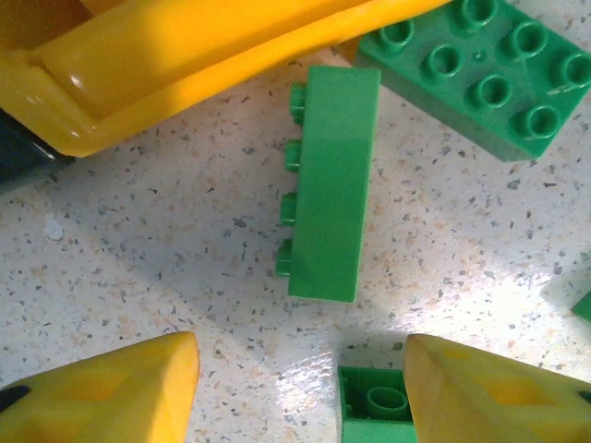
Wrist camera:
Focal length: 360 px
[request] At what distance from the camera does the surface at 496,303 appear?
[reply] About 12.9 centimeters.
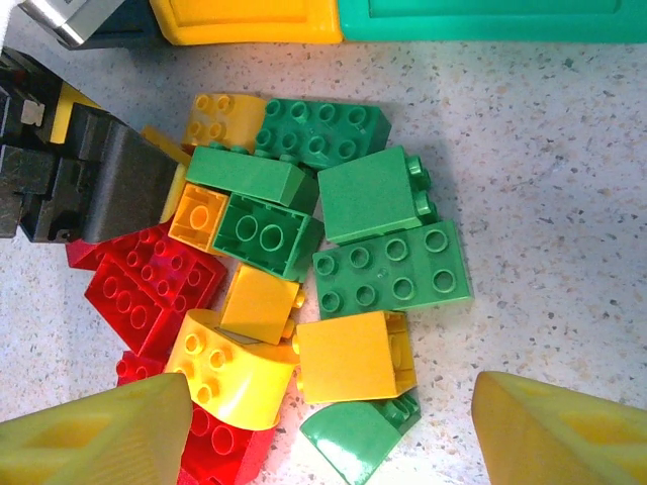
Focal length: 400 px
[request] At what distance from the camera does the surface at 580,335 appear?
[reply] About 14.7 centimeters.
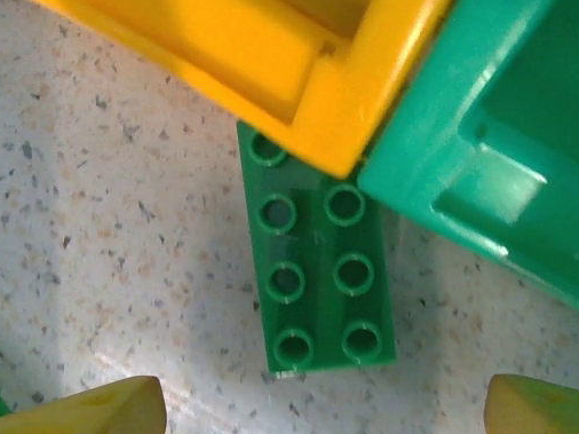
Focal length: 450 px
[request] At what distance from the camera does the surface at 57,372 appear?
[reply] About 13.7 centimeters.
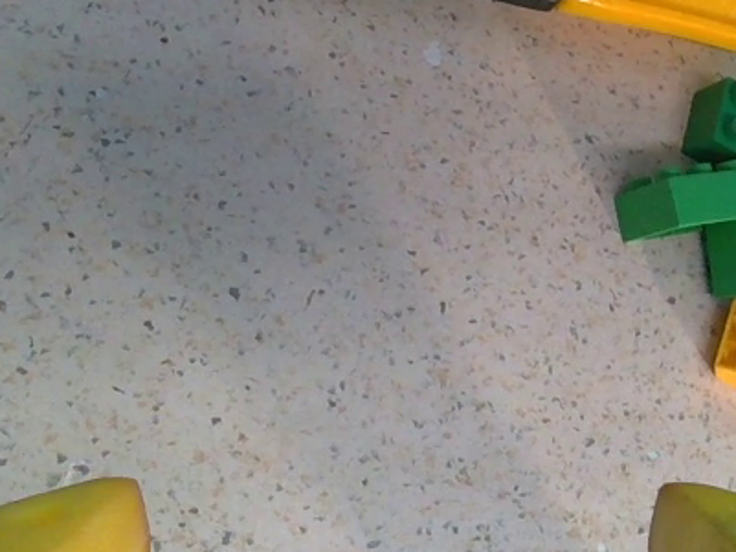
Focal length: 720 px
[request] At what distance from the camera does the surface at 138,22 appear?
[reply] About 23.1 centimeters.
